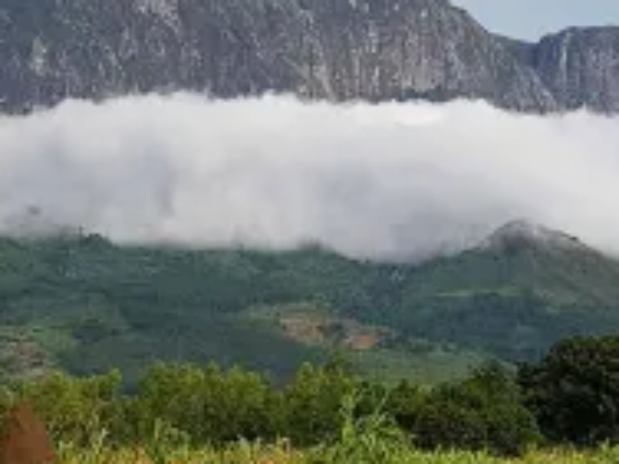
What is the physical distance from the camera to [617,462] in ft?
48.9

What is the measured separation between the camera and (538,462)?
1663 cm

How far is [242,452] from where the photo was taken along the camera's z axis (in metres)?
15.3

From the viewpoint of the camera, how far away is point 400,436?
15.5 metres

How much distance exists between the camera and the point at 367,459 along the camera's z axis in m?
13.4

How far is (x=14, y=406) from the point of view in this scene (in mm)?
12650

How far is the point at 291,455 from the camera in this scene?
1627 cm

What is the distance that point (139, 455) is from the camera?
1532 cm
